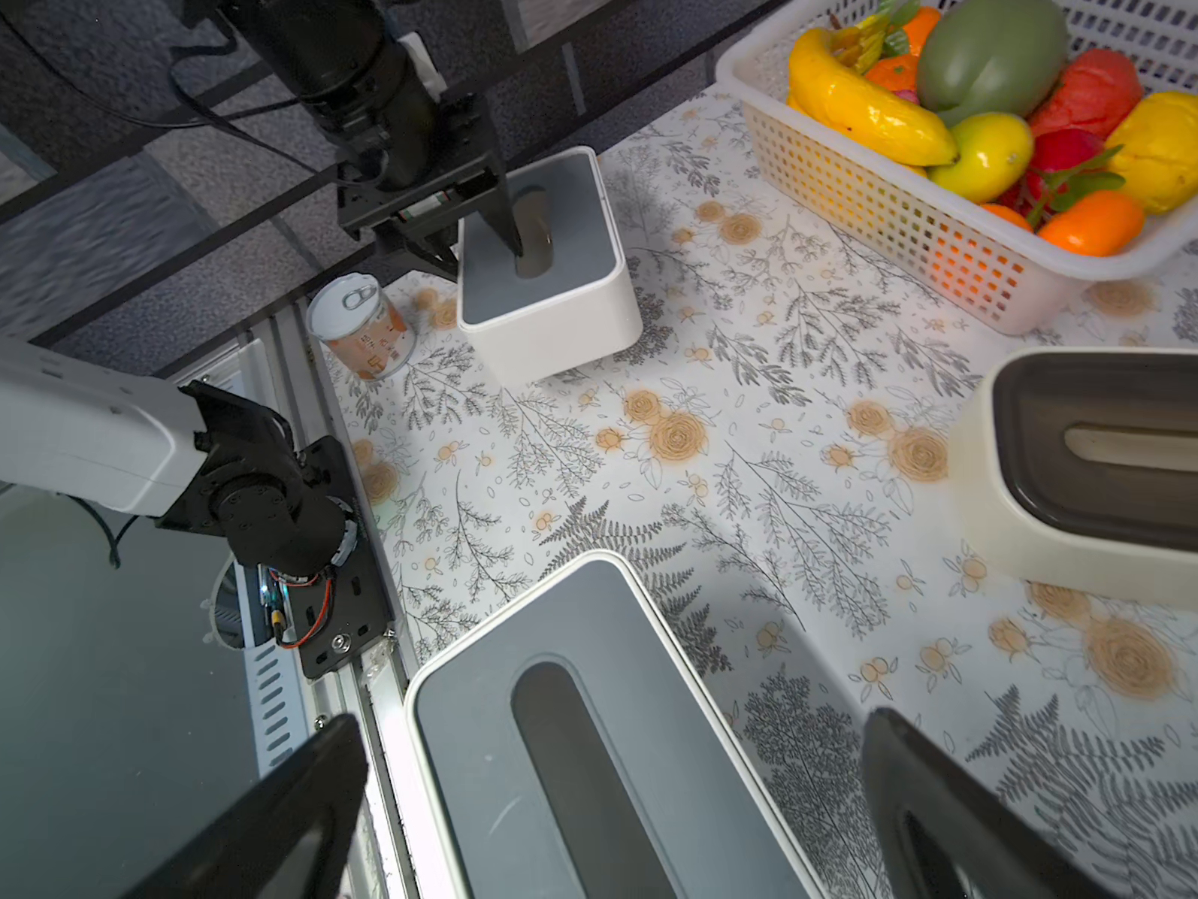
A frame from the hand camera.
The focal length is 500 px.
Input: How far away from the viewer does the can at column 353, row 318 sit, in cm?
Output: 46.6 cm
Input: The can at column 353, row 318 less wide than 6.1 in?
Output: yep
